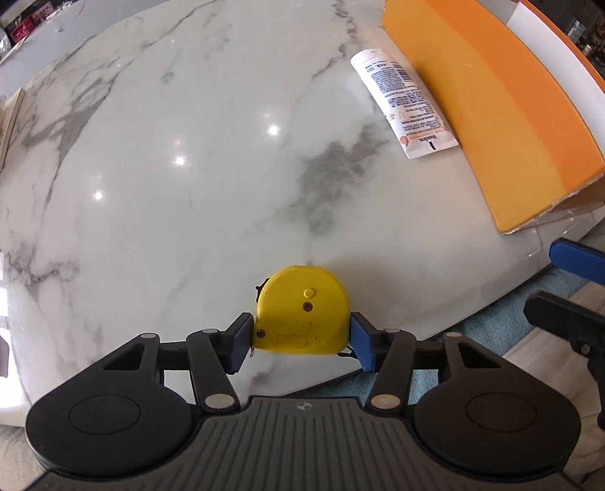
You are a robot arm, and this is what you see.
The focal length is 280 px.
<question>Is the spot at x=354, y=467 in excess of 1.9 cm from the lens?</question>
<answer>yes</answer>
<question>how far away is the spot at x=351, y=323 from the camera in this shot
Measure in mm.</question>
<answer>143 mm</answer>
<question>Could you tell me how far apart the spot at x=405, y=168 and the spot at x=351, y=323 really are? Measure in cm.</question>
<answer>12.5 cm</answer>
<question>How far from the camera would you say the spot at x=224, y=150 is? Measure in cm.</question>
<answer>19.5 cm</answer>
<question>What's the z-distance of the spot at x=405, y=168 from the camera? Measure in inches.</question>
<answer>7.7 in</answer>
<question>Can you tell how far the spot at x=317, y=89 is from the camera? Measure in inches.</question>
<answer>8.5 in</answer>
